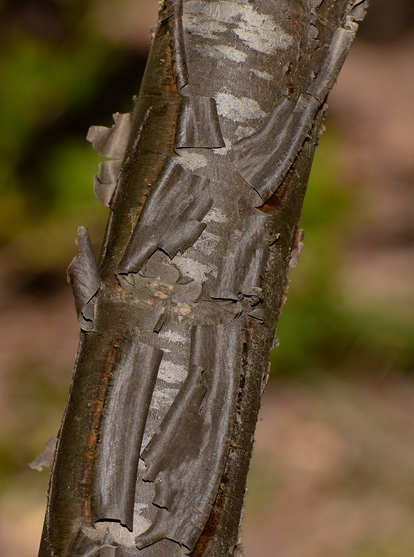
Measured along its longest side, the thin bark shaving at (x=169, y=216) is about 2.4cm.
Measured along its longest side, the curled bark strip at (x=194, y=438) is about 4.5cm.
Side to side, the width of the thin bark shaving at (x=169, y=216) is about 1.3cm.
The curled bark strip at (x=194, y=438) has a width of 1.5cm.
